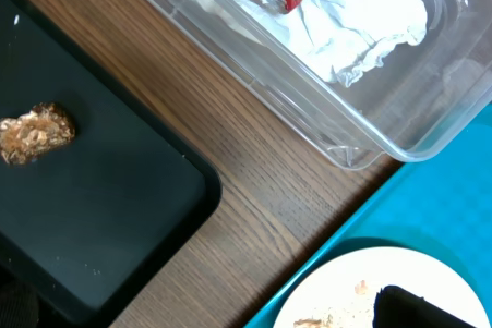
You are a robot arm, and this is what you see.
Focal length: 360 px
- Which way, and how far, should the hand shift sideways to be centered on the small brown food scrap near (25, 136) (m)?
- left 0.136m
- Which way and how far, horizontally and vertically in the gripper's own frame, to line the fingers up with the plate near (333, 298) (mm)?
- right 107mm, then down 151mm
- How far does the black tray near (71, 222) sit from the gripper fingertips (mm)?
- 228mm
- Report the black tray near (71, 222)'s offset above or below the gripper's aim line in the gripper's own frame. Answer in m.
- down 0.093m
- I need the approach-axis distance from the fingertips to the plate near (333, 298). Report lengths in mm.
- 150mm
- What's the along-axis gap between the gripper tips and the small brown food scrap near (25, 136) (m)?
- 0.180m
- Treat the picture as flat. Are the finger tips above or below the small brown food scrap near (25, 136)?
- below
